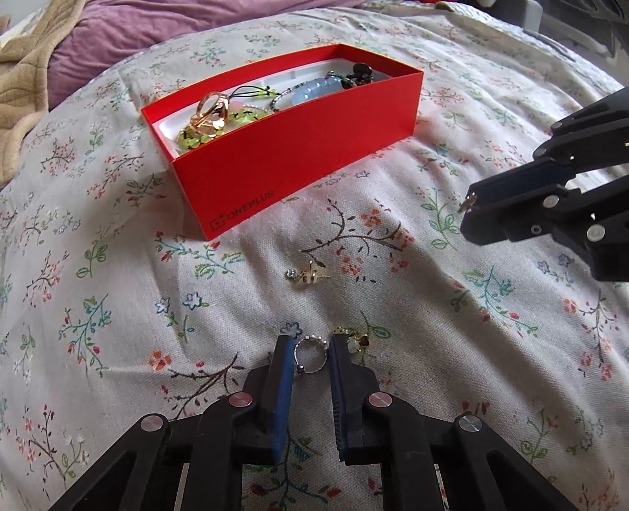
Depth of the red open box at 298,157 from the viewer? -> 15.6 cm.
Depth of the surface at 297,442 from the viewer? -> 9.5 cm.
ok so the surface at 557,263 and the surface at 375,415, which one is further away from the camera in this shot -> The surface at 557,263.
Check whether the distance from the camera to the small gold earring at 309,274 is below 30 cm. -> Yep.
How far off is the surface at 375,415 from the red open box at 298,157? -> 13.5 cm.
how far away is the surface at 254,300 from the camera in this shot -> 13.2 cm.
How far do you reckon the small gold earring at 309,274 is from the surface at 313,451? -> 8.1 cm.
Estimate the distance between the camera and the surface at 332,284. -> 13.5 cm.
